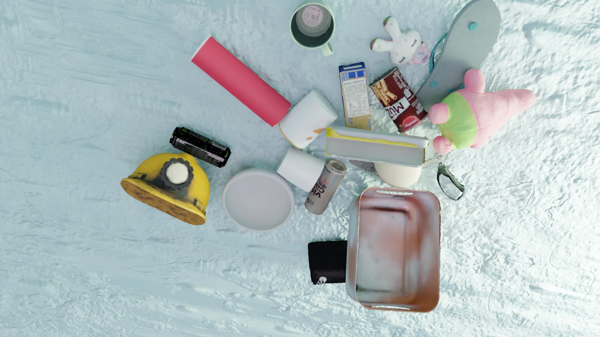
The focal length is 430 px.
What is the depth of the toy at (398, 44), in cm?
86.5
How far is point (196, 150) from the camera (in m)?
0.974
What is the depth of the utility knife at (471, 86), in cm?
92.2
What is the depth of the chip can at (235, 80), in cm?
90.9
